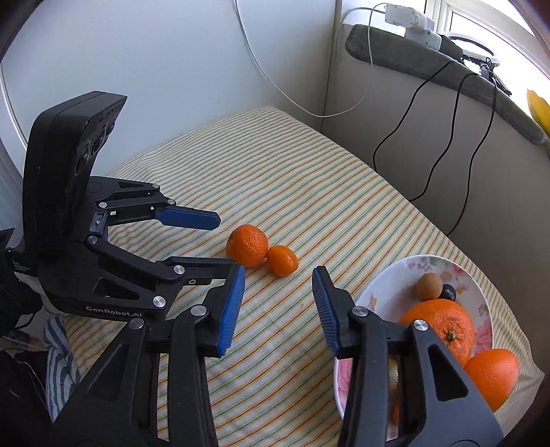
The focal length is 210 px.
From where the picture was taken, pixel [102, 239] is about 98 mm away.
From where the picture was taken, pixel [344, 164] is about 273 mm away.
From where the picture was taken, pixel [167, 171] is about 266 mm away.
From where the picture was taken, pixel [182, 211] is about 166 mm away.
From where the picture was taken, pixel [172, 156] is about 288 mm away.
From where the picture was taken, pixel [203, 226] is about 184 mm away.
